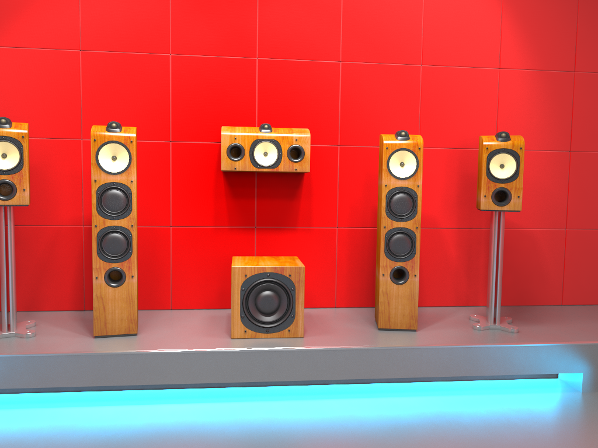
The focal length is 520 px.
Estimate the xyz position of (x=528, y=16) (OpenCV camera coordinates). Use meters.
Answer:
(1.42, -1.29, 3.21)

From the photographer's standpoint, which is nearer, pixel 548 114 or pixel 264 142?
pixel 264 142

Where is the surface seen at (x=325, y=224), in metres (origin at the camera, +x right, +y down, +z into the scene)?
(0.16, 0.01, 3.17)

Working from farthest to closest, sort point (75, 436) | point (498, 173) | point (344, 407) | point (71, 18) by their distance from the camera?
point (71, 18) → point (498, 173) → point (344, 407) → point (75, 436)

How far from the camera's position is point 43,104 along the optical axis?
9.62 feet

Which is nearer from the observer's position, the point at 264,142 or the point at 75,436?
the point at 75,436

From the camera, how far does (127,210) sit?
250cm

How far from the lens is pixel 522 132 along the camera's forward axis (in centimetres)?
326

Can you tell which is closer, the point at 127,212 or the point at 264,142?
the point at 127,212

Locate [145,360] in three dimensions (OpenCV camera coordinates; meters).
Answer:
(-0.69, 0.61, 2.32)

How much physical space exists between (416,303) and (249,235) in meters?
1.06

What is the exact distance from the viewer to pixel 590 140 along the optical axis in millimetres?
3320

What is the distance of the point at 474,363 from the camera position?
8.20ft

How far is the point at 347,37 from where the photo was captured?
122 inches

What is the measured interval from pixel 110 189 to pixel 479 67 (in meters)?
2.29

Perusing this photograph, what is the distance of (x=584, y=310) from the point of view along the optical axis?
3250 mm

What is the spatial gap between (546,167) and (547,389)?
142 cm

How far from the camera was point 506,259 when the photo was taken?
3316 millimetres

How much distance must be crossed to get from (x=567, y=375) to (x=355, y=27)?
7.45 ft

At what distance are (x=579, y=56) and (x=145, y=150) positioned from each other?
2748 mm

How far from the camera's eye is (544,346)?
2.53 m

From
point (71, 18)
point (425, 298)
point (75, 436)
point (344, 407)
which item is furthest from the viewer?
point (425, 298)

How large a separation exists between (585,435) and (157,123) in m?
2.62
